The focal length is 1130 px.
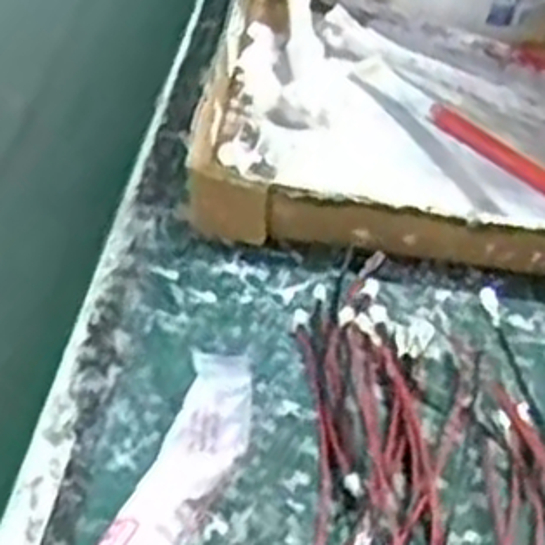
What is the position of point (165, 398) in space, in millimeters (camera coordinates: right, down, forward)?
(-42, 50, 457)

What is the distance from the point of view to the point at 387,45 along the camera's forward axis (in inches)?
23.98

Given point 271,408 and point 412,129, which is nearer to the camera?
point 271,408

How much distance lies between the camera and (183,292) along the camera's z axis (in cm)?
49.6

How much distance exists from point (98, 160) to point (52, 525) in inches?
8.95

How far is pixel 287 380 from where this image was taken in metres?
0.465

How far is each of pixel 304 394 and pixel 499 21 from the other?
0.287 m

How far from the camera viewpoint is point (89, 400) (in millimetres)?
455

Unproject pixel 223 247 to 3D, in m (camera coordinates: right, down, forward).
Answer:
(-0.022, -0.011, 0.514)

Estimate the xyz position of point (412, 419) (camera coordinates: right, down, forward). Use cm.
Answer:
(5.6, 5.9, 45.4)

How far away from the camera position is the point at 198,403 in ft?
1.424

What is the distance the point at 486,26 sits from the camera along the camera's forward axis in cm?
64.1

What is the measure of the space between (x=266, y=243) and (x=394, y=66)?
0.482ft

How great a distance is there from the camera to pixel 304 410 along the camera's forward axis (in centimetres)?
45.5

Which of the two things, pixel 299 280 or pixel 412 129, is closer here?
pixel 299 280

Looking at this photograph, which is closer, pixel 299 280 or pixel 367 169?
pixel 299 280

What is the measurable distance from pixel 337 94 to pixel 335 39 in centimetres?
5.1

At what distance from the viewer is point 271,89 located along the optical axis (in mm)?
593

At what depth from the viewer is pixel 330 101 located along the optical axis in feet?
1.894

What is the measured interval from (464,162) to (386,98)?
0.190 feet

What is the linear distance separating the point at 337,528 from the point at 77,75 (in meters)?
0.339

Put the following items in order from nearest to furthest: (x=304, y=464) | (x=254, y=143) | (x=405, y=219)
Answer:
(x=304, y=464) < (x=405, y=219) < (x=254, y=143)

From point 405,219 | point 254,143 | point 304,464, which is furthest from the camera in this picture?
point 254,143
